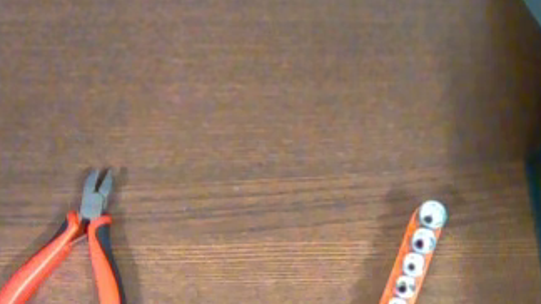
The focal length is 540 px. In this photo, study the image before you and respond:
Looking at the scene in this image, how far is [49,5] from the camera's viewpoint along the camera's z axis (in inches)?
14.96

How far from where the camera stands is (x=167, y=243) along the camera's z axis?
1.026 ft

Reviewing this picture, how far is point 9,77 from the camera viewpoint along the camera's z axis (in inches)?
14.17

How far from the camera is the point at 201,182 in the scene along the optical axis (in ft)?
1.069

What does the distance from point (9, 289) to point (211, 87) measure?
157 millimetres

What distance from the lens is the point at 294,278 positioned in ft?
0.986

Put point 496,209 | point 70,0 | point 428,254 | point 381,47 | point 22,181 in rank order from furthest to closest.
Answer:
point 70,0 > point 381,47 > point 22,181 > point 496,209 > point 428,254

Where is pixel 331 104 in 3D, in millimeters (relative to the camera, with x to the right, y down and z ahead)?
(39, -30, 342)

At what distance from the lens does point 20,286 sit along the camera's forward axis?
296mm

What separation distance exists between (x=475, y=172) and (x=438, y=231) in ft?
0.167

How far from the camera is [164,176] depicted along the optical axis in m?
0.329

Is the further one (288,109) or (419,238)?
(288,109)

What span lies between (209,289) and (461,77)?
0.206 metres

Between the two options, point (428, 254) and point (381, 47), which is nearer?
point (428, 254)

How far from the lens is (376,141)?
1.085 ft

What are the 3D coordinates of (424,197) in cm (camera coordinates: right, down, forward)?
(9.3, 2.7, 31.5)

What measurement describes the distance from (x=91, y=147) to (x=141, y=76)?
55 mm

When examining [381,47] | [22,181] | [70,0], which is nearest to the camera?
[22,181]

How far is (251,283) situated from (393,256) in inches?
3.19

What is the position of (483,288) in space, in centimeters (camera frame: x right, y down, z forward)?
(12.1, 7.7, 29.1)

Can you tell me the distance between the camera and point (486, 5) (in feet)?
1.203

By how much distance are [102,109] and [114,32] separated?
0.182 feet

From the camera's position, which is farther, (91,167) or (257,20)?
(257,20)
